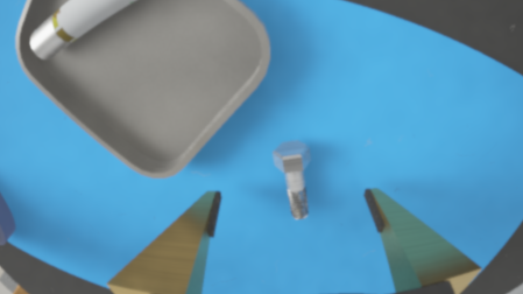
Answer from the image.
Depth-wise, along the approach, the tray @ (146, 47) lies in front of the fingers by 8 mm.
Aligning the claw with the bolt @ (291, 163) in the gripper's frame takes 2 mm left and 18 mm up.
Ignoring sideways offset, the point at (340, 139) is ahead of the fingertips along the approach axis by 9 mm.
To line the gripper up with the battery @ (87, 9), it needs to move 70 mm left.
